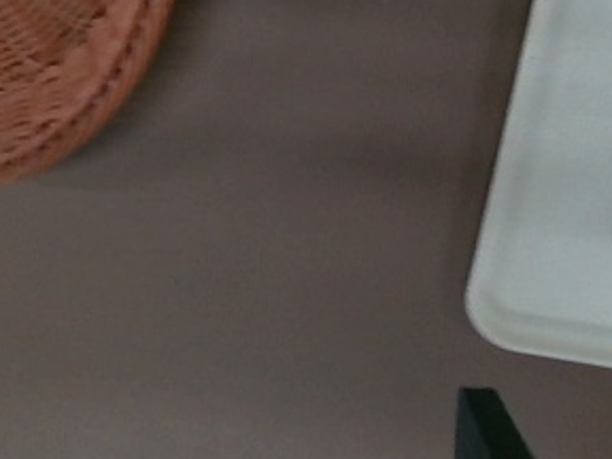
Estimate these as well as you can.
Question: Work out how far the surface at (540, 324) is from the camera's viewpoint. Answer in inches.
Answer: 18.2 inches

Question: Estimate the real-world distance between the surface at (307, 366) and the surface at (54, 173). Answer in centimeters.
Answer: 18.4 centimeters

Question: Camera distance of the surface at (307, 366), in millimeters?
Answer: 498 millimeters

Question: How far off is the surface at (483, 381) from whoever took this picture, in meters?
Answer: 0.487 meters

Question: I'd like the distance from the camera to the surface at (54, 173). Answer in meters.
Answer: 0.458 meters

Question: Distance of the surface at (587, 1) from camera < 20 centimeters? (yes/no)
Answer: No

